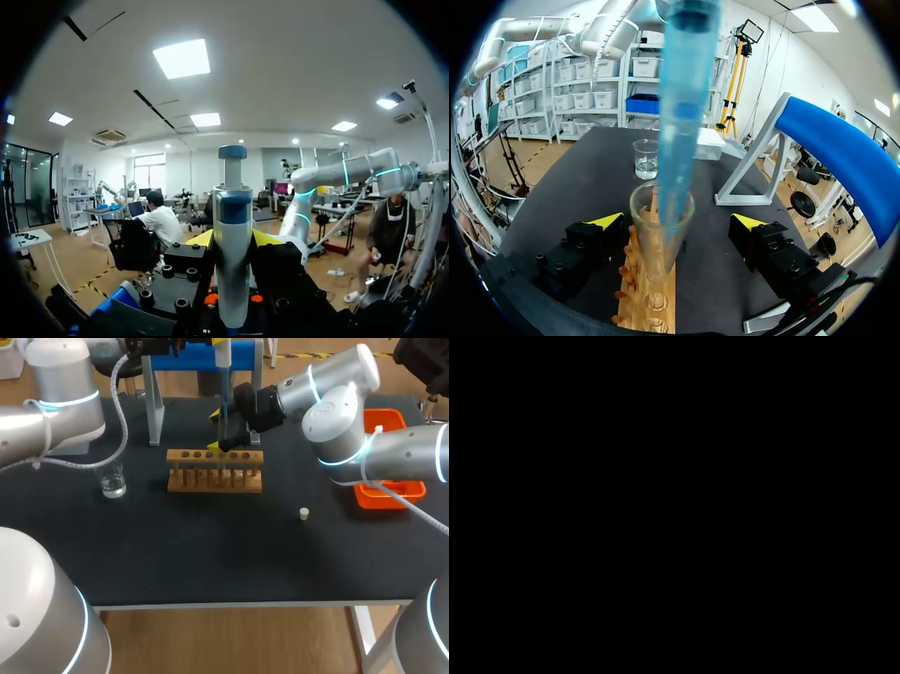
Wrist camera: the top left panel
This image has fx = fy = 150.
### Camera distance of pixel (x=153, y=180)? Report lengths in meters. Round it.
About 5.34 m.

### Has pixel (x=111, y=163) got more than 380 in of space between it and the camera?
No

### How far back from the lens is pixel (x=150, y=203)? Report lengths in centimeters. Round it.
I'd say 181 cm.

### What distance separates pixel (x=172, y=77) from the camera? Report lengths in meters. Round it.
Depth: 1.51 m.

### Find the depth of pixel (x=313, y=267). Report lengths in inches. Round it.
Pixel (x=313, y=267) sits about 60 in away.

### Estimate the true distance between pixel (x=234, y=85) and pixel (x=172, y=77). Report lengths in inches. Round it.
That's roughly 37 in.

